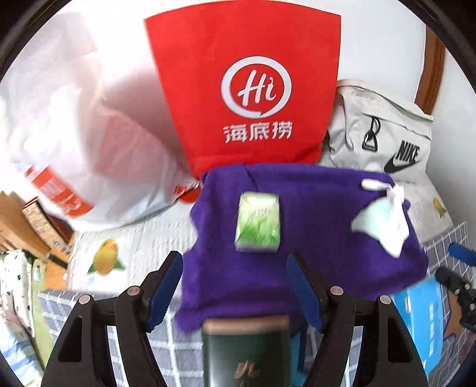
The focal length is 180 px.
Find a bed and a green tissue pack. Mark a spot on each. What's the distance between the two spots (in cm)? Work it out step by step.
Bed: at (143, 235), depth ≈ 25.9 cm
Green tissue pack: at (258, 222), depth ≈ 22.7 cm
Gap in the image plane ≈ 17.5 cm
Depth gap = 25.9 - 22.7 = 3.2 cm
Distance = sqrt(gap in the image plane^2 + depth gap^2) = sqrt(17.5^2 + 3.2^2) = 17.8 cm
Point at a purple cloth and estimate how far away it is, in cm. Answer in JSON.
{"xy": [297, 235], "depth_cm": 23.8}
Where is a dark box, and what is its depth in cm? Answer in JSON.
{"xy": [247, 351], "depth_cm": 11.8}
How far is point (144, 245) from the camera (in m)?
0.25
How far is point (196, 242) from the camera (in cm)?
21.1
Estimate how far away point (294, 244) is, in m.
0.23
